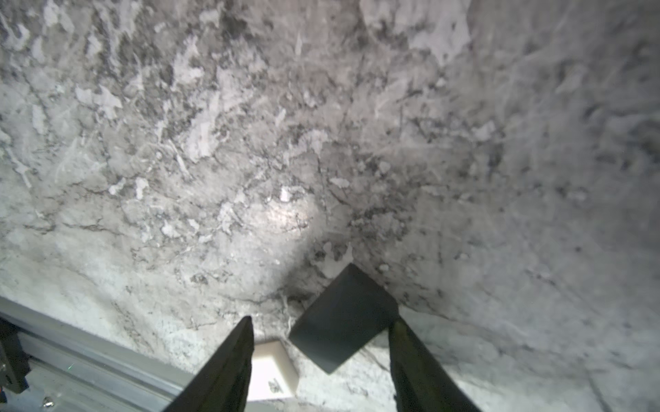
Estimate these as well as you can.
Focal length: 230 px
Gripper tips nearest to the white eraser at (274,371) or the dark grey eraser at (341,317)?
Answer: The dark grey eraser
